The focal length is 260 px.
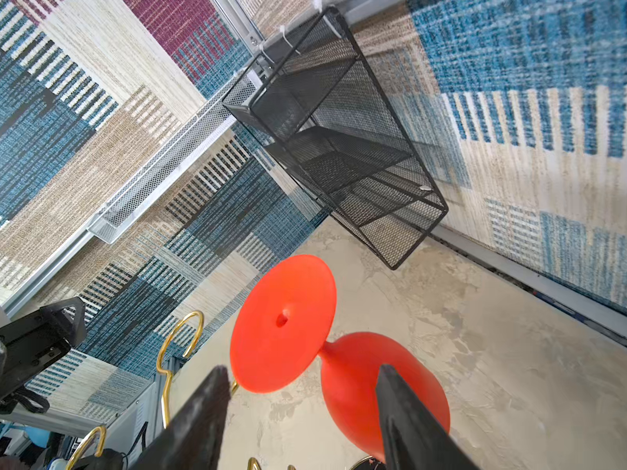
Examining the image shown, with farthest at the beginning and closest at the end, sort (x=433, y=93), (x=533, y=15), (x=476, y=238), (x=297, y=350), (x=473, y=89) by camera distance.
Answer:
(x=476, y=238)
(x=433, y=93)
(x=473, y=89)
(x=533, y=15)
(x=297, y=350)

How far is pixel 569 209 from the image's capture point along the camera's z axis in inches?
11.07

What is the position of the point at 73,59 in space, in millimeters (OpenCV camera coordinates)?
(-457, -312, 479)

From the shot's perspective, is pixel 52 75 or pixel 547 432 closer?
pixel 547 432

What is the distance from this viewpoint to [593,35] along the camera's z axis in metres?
0.172

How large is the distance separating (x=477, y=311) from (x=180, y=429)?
41.6 cm

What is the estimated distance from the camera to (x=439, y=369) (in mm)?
368

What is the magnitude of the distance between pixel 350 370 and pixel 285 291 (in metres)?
0.066

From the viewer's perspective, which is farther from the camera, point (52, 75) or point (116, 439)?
point (116, 439)

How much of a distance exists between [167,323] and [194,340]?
3.62 inches

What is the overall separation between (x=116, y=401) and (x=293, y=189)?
0.804 meters

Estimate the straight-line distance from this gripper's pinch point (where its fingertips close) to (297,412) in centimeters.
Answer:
42.7

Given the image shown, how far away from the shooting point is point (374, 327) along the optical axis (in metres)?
0.460

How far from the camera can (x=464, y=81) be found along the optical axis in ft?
0.873

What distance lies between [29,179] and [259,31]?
21.77 inches

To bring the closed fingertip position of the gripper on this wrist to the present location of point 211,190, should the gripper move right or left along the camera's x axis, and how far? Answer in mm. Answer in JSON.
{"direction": "left", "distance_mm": 258}

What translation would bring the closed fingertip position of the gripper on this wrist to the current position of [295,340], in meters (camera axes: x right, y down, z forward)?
(-0.004, -0.001, 0.036)

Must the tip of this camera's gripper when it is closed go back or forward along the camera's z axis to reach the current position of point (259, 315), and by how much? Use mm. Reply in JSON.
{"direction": "forward", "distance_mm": 63}

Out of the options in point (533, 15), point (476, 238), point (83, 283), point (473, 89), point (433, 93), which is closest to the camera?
point (533, 15)

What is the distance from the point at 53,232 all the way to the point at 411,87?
0.758 metres

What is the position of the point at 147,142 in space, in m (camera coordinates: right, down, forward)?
(-0.371, -0.194, 0.575)

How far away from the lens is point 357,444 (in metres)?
0.177

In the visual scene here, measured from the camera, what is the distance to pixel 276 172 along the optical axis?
0.715 meters

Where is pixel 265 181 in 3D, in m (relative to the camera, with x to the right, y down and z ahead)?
(-0.132, -0.135, 0.714)

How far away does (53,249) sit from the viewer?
57.8 centimetres

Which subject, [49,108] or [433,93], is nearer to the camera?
[433,93]

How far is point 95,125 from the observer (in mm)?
528
